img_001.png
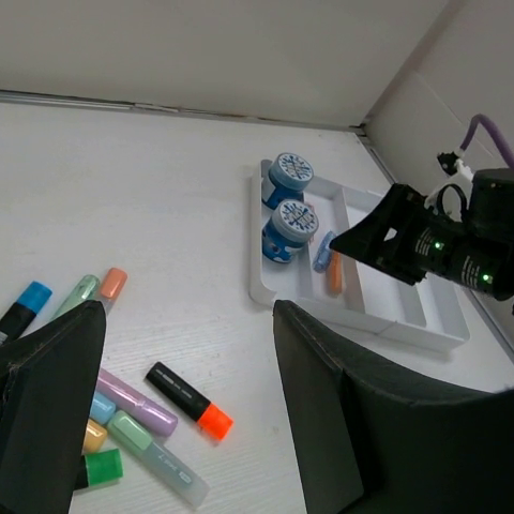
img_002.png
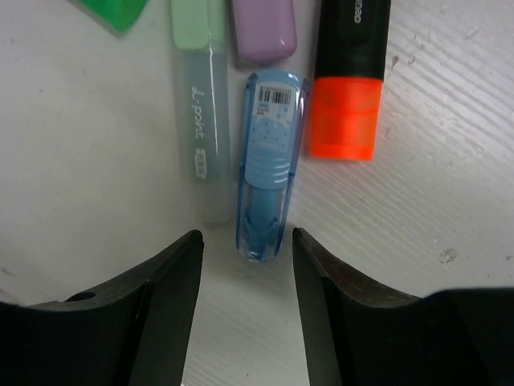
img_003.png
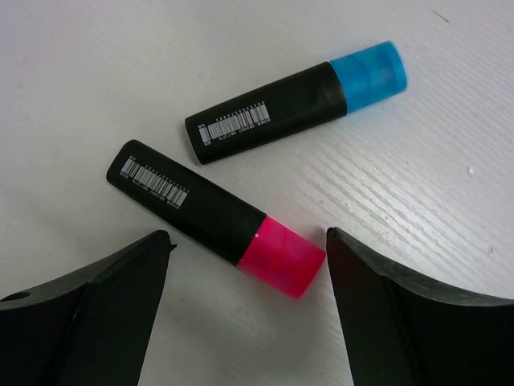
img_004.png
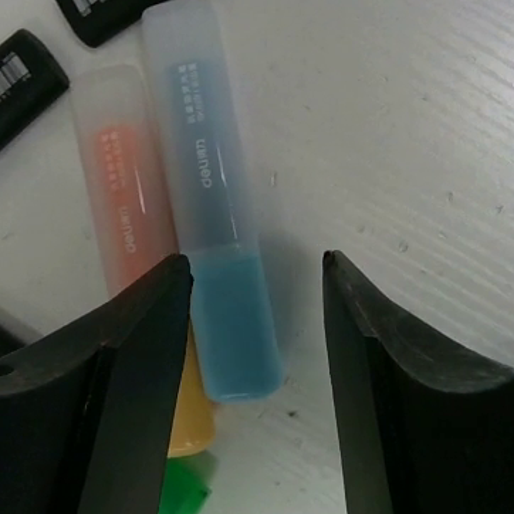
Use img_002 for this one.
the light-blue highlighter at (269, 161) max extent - 83 mm.
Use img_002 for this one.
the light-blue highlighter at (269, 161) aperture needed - 25 mm.
